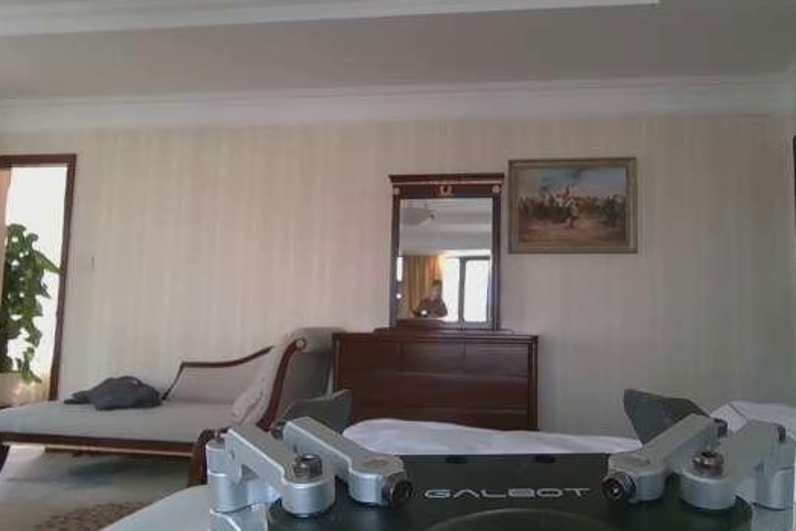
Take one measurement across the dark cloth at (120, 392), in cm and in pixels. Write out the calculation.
True span: about 50.8 cm
Edges: (71, 396), (155, 390)
Span in the image = sqrt((155 - 71)^2 + (396 - 390)^2) = 84 px
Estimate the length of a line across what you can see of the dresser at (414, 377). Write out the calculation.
True span: about 111.9 cm
Edges: (334, 376), (537, 380)
Span in the image = sqrt((537 - 334)^2 + (380 - 376)^2) = 203 px
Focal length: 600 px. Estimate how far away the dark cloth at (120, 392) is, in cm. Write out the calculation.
Distance = focal length * true span / span in the image = 600 * 50.8 / 84 = 362.9 cm
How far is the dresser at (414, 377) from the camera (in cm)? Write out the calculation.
Distance = focal length * true span / span in the image = 600 * 111.9 / 203 = 330.7 cm
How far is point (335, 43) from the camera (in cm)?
328.4
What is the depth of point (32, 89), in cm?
394.1
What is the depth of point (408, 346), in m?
3.323
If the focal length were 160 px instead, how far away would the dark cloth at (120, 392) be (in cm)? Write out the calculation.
Distance = focal length * true span / span in the image = 160 * 50.8 / 84 = 96.8 cm
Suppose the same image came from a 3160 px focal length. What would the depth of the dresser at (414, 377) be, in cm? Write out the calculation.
Distance = focal length * true span / span in the image = 3160 * 111.9 / 203 = 1741.9 cm
